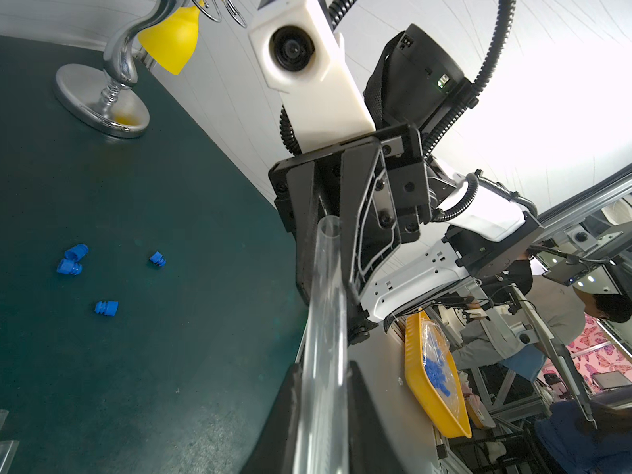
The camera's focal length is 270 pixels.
Find the difference in distance from the camera, the surface at [36, 110] versus the surface at [310, 423]. A rough figure will do.
Answer:
34 centimetres
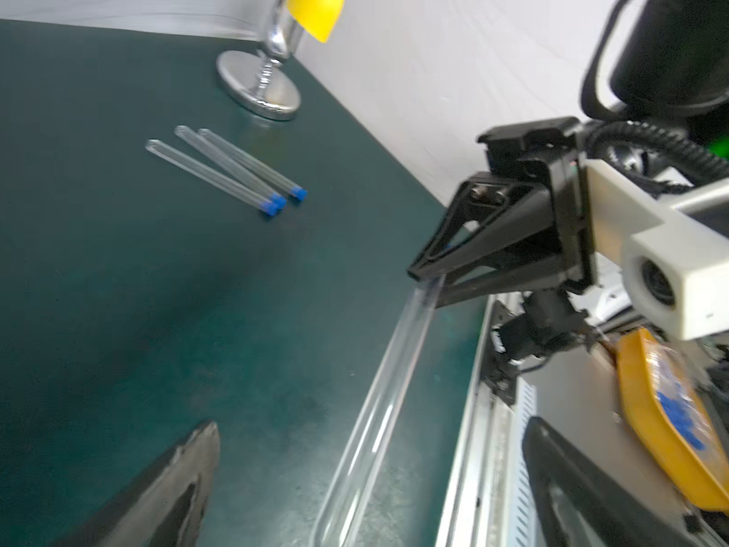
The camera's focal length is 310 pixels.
Find the difference in distance from the camera, the surface at [347, 185] versus the surface at [198, 457]. A rough figure will do.
Answer:
47 centimetres
